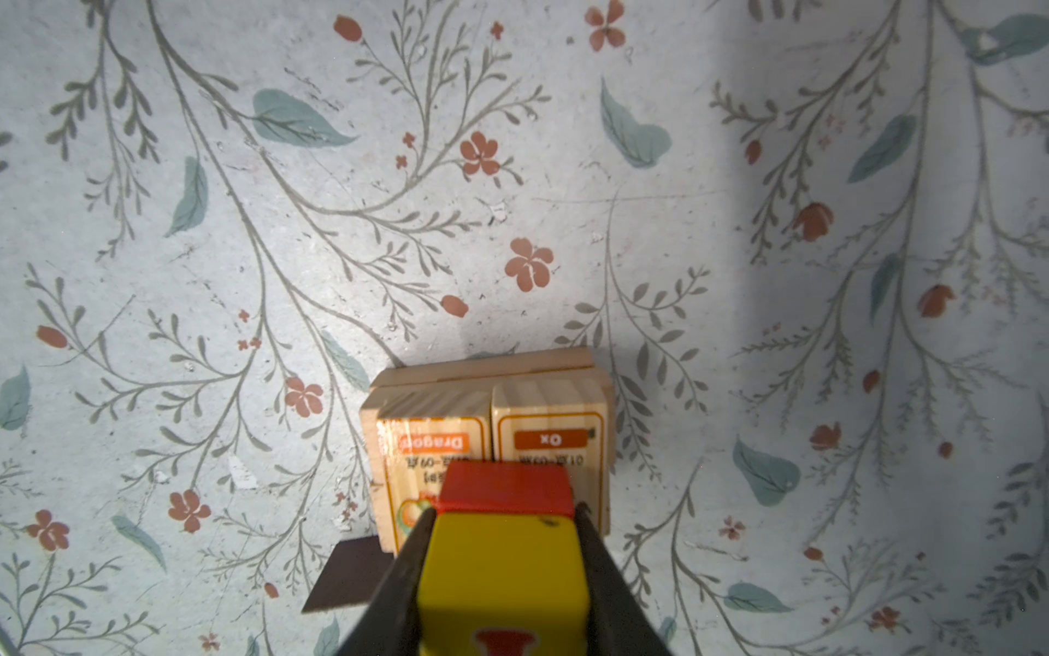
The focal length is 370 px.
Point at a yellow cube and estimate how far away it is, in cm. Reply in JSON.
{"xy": [504, 597], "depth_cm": 6.4}
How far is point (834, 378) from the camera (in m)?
0.134
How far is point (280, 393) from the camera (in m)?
0.138
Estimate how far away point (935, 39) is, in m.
0.107
